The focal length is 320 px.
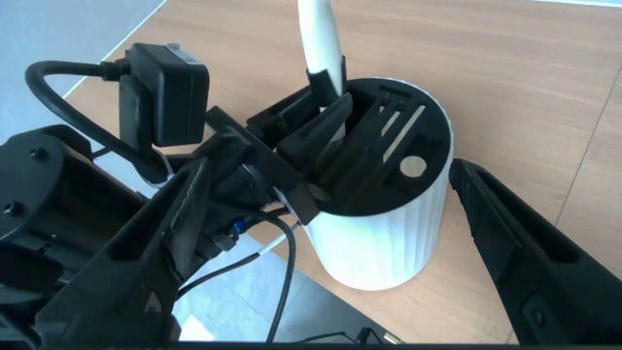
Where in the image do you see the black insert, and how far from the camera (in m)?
[390,126], 0.289 m

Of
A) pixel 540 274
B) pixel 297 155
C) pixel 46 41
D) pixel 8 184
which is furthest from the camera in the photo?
pixel 46 41

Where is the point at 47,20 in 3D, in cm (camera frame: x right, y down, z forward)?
(-64.5, -37.3, 76.8)

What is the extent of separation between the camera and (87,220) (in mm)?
182

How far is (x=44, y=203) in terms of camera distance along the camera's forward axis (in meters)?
0.160

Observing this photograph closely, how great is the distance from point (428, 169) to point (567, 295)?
19.9 centimetres

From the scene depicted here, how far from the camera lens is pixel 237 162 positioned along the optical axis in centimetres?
18.9

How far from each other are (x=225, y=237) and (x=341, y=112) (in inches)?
5.19

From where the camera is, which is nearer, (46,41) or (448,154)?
(448,154)

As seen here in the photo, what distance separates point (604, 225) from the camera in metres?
0.365

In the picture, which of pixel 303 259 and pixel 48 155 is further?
pixel 303 259

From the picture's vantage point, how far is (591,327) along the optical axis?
6.4cm

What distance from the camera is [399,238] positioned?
0.956 ft

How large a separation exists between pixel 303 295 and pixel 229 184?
1.151 metres

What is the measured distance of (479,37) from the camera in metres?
0.557

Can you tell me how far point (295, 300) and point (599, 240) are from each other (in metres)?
1.075

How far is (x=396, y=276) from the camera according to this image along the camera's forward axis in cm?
36.3

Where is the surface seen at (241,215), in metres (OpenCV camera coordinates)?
(-0.051, 0.030, 0.231)
